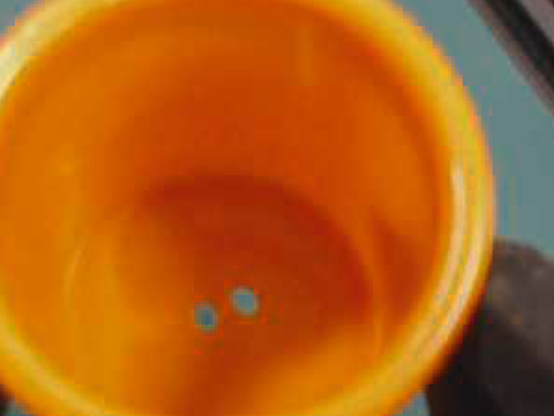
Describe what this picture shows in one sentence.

A close-up view looks down into a glossy orange, cup-like container with two small holes in its bottom, set against a blue-grey background with dark shapes at the edges.

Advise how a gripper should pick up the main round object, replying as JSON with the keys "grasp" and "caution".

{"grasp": "Pinch the rim with one finger inside and one outside, or hold it around the outer wall.", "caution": "Use gentle, even force, since the glossy surface could slip, and don't use it for liquid, since the bottom has holes."}

From the camera, how far is the spot at pixel 105,49 (mm)? Just the number.

141

What depth does the camera see the cup at 215,208 at (mm)? Just the number.

172

Distance between the spot at pixel 47,409 and the cup at 215,208 please
Answer in mm. Just the number.

64

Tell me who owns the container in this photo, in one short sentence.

I can't tell from the photo who owns it.

